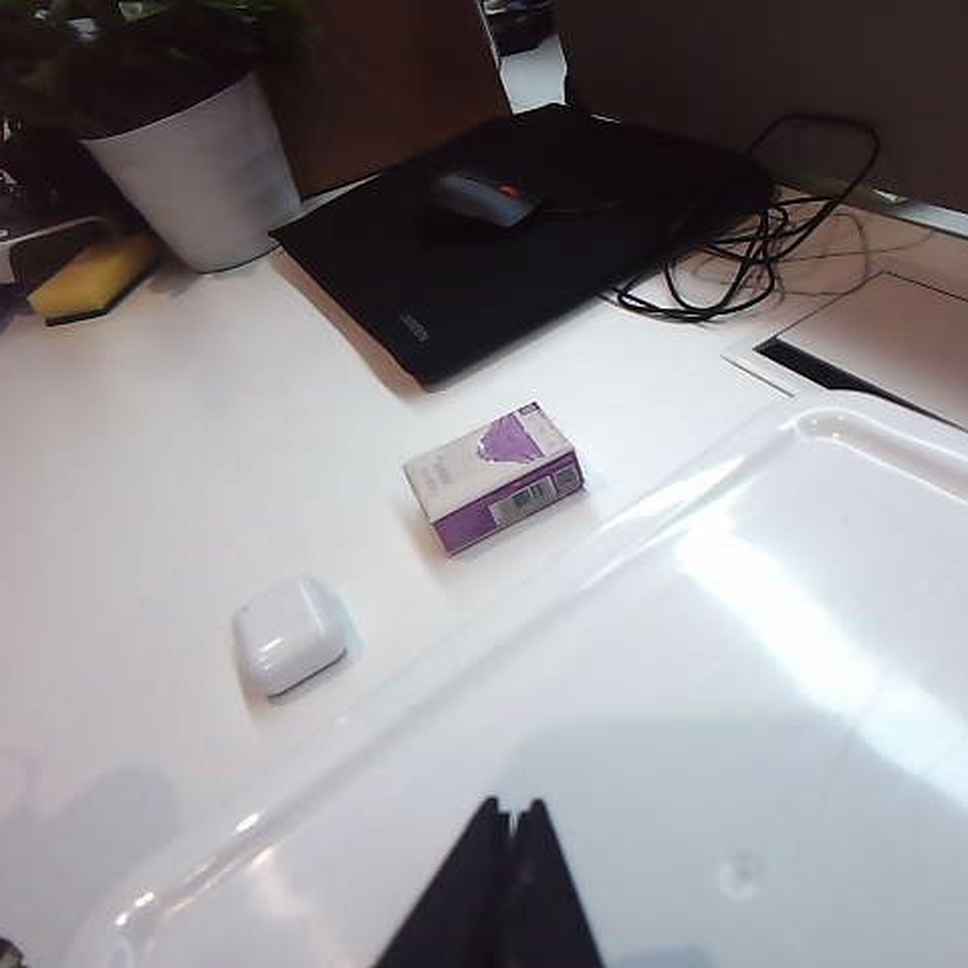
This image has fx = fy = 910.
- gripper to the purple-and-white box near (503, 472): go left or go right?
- The answer is left.
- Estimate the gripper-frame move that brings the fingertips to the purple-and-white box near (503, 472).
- You'd move 4.4 cm to the left, 13.8 cm down and 30.3 cm forward.
